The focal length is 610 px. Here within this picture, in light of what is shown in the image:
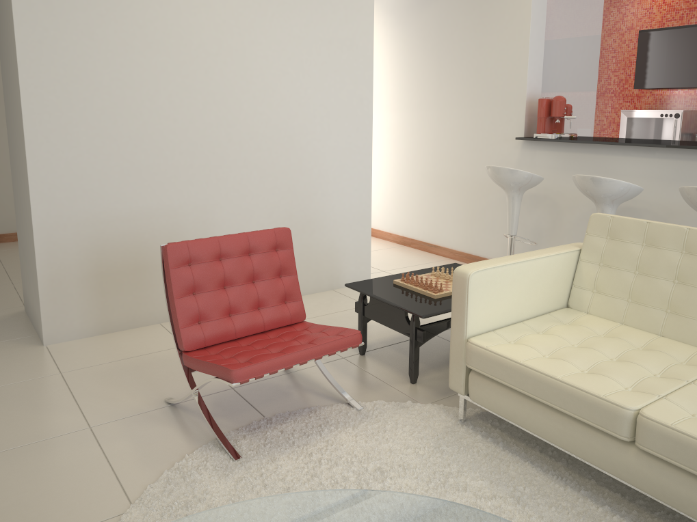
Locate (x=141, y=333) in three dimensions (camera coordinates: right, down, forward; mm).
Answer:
(-1336, 468, 3937)

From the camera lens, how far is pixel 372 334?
3948mm

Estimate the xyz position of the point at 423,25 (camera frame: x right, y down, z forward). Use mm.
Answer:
(735, -2301, 5794)

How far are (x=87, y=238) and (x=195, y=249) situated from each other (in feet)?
4.11

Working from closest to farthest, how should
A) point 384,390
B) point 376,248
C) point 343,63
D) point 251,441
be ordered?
point 251,441 < point 384,390 < point 343,63 < point 376,248

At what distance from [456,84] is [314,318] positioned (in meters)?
2.73

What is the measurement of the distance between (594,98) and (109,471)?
5.24 meters

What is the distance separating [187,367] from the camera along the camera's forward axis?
111 inches

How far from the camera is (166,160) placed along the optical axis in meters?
3.91

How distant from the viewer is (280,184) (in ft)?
14.5

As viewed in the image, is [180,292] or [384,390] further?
[384,390]

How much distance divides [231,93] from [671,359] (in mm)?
3051

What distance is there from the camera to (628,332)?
2.74 m

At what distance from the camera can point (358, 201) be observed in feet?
16.0

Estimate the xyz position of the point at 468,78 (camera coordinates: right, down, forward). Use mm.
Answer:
(1090, -1664, 5424)

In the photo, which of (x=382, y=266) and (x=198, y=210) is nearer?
(x=198, y=210)

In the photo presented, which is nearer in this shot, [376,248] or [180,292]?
[180,292]

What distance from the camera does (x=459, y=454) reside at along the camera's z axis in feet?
8.51

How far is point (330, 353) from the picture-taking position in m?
2.75

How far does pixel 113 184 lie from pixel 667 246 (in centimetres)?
311

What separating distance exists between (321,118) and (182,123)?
108cm

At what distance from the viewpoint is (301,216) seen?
4582 millimetres

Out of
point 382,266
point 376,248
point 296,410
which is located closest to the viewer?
point 296,410
